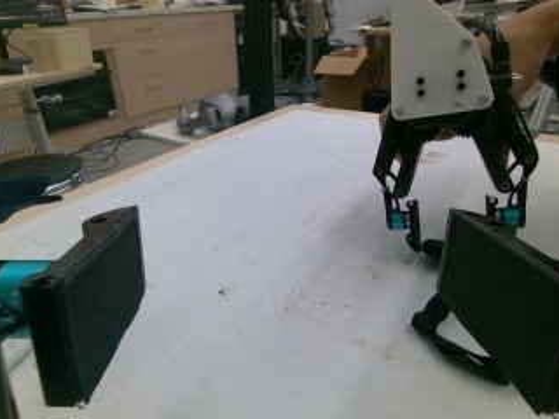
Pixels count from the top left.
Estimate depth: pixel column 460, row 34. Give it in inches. 8.5in.
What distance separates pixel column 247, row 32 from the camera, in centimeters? 145.0cm.
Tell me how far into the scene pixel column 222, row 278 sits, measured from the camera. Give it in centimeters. 29.1cm.
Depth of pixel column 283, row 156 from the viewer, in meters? 0.519m.
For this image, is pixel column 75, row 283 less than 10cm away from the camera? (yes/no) Yes.
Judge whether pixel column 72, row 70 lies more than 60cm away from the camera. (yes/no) Yes.
